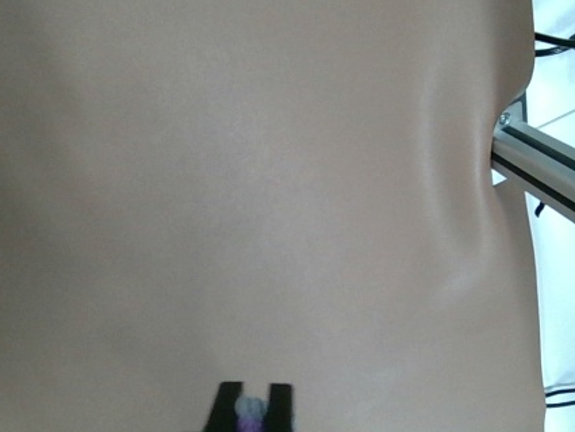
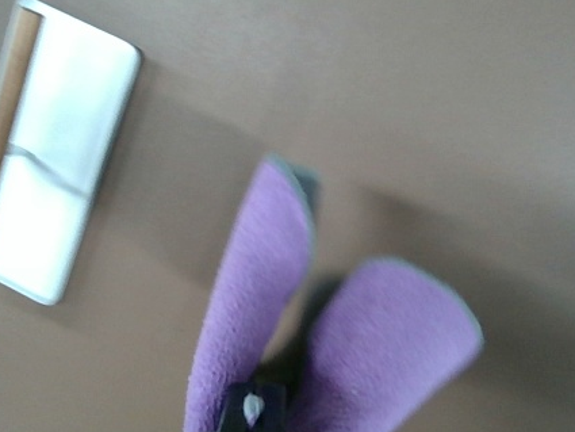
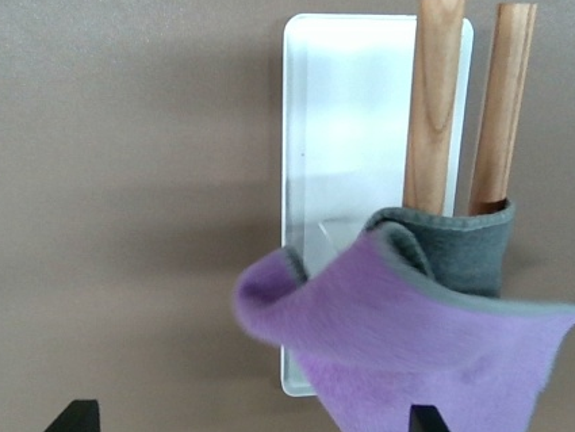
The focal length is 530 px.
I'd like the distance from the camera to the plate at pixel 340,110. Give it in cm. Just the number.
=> 30.3
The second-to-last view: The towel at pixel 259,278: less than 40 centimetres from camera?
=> yep
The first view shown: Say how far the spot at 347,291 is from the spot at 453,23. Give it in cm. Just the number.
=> 27.2
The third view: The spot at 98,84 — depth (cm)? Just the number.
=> 28.7
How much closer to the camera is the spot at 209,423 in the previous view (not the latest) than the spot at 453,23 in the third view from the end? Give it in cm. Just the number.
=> 29.4
